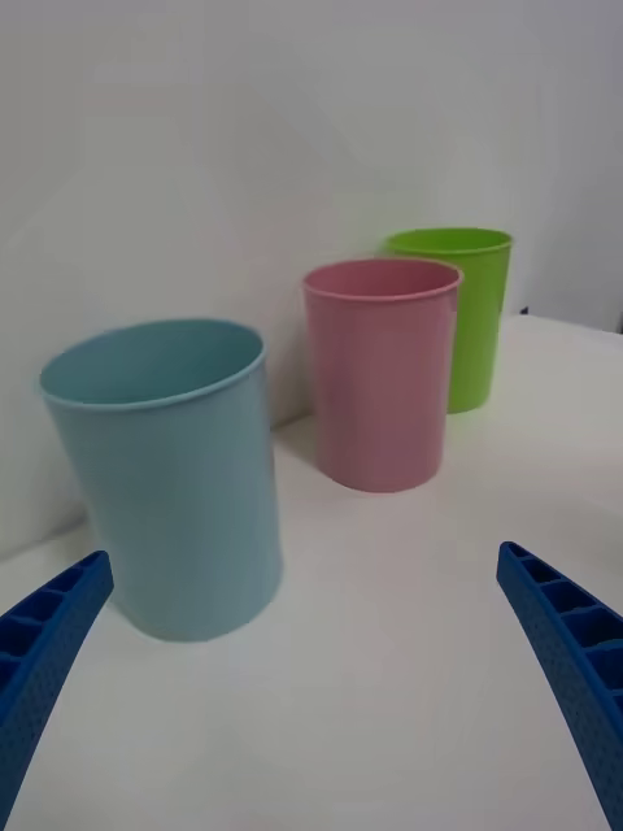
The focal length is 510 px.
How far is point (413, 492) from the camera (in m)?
0.558
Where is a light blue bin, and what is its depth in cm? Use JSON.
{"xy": [170, 481], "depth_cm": 33.0}
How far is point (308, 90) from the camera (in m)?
0.554
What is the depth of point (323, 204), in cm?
62.1
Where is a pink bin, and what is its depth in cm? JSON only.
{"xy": [382, 378], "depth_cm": 49.6}
